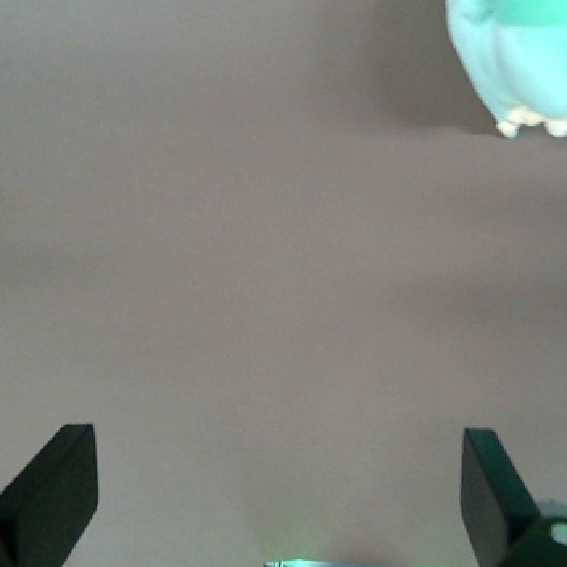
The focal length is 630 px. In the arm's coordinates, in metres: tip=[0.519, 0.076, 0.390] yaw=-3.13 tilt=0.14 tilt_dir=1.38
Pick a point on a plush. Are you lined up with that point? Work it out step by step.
Plush: at (564, 24)
Going straight down, the gripper lands at: (322, 171)
Error right in the picture ~ 0.140 m
Error up in the picture ~ 0.114 m
Picture right, in the arm's axes = (cos(yaw), sin(yaw)) = (cos(-3.13), sin(-3.13)) = (-1.000, -0.012)
Picture up, in the arm's axes = (-sin(yaw), cos(yaw)) = (0.012, -1.000)
Move = error right * picture right + error up * picture up = 0.140 * (-1.000, -0.012) + 0.114 * (0.012, -1.000) = (-0.139, -0.116) m
New position = tip + move = (0.519, 0.076) + (-0.139, -0.116) = (0.380, -0.040) m
Distance to move = sqrt((-0.139)**2 + (-0.116)**2) = 0.181 m
Lined up (within 0.02 m)? 0.181 >= 0.02, so no
